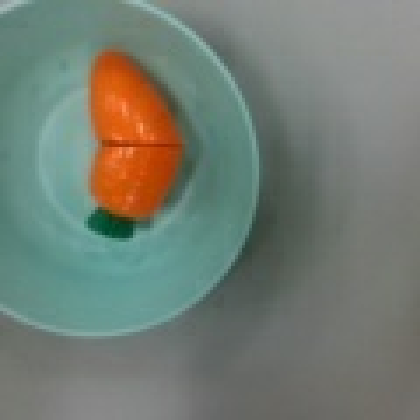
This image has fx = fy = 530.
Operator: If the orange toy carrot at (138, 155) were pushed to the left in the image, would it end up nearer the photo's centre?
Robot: no
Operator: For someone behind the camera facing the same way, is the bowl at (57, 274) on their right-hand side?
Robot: no
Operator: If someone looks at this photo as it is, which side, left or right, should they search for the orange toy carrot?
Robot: left
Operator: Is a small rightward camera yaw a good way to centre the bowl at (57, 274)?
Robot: no
